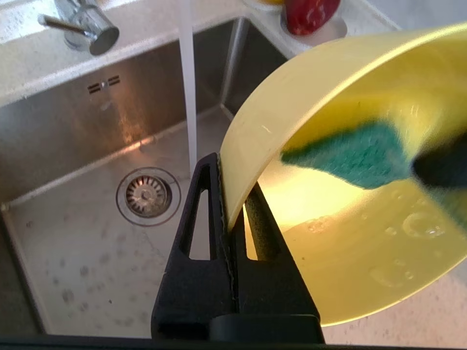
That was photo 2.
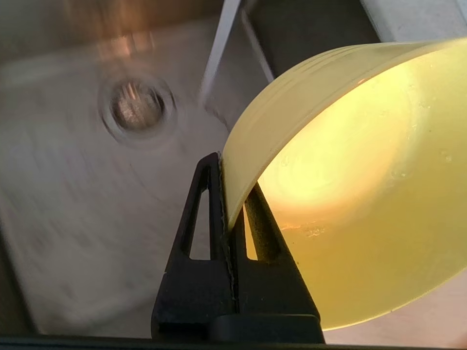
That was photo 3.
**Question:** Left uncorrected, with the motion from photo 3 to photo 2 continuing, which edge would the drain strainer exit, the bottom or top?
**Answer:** bottom

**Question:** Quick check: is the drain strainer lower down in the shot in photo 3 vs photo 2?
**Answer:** no

